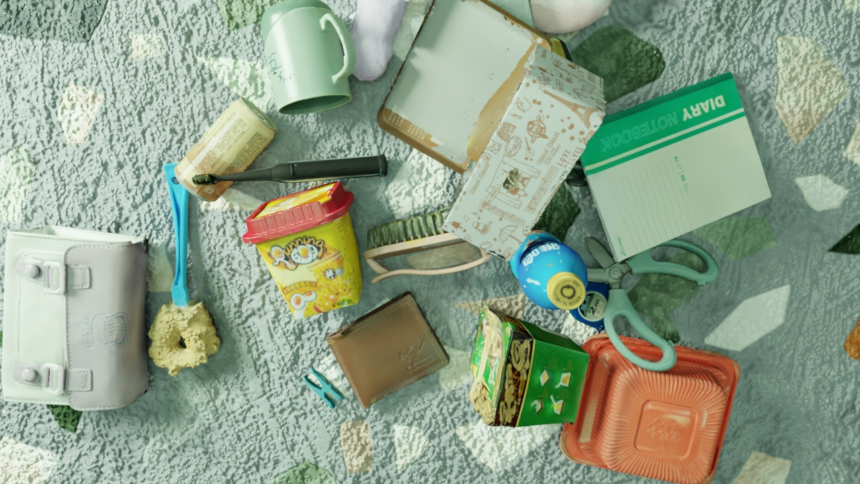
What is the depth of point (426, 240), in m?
0.667
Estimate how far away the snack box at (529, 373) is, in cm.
69.3
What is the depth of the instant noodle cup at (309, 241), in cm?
68.8
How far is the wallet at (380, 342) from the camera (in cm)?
73.3
